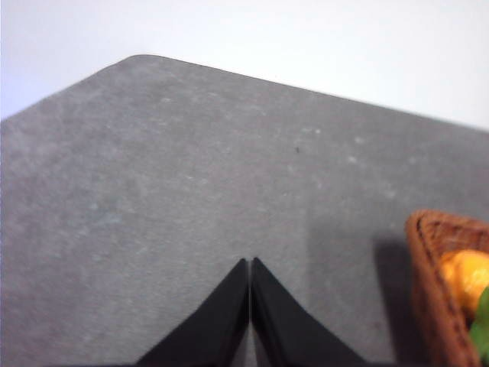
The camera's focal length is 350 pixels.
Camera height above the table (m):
0.21
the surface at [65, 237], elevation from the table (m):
0.00
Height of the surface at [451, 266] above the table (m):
0.05
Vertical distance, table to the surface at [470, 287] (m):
0.05
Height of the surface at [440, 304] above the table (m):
0.06
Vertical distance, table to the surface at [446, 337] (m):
0.06
